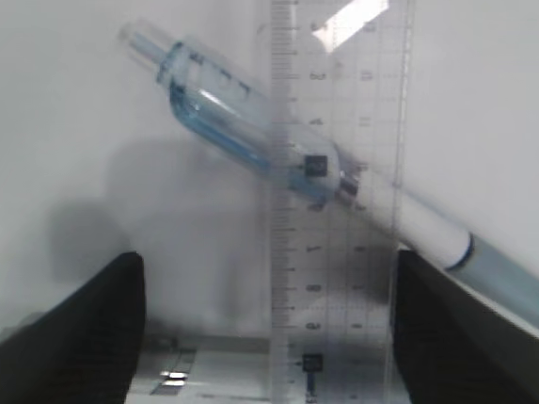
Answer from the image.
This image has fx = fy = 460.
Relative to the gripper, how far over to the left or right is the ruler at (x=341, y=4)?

Right 1.4cm.

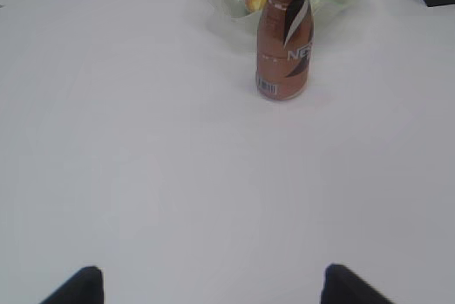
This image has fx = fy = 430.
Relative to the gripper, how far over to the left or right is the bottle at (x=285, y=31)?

Right 7.4cm.

